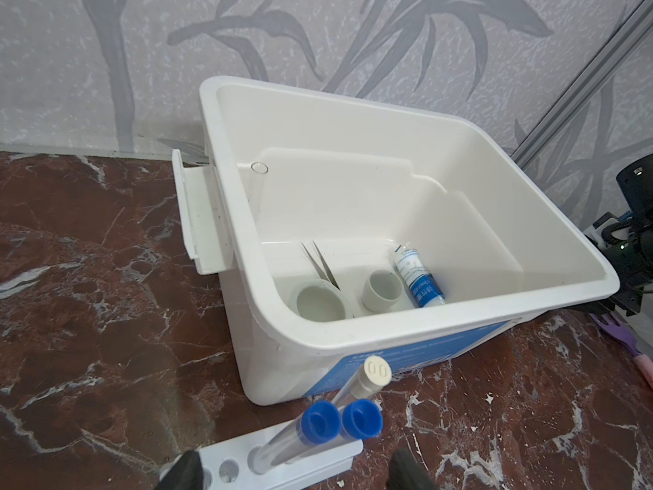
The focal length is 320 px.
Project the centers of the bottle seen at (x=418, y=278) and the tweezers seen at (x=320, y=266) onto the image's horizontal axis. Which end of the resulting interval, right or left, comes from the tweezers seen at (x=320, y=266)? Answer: left
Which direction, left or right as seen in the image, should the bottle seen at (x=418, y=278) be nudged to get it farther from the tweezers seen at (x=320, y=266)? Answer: right
